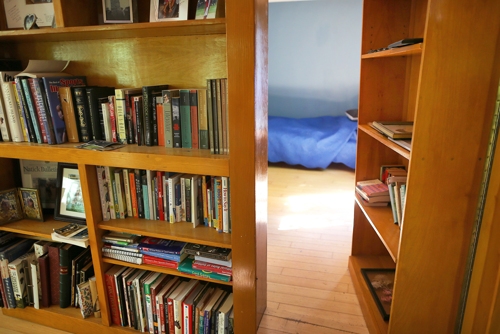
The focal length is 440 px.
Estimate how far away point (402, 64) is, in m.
2.04
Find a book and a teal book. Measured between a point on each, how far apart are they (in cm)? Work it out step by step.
Book: at (56, 102), depth ≈ 172.4 cm
Teal book: at (185, 119), depth ≈ 162.3 cm
Offset in the image plane ≈ 53.1 cm
Depth offset = 172.4 - 162.3 = 10.1 cm
Straight-line distance = √(offset in the image plane² + depth offset²) = √(53.1² + 10.1²) = 54.1 cm
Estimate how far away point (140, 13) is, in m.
1.74
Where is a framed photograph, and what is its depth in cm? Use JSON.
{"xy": [69, 195], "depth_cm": 187.2}
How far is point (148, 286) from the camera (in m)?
1.76
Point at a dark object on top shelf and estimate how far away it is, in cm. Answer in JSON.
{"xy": [405, 42], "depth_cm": 150.9}
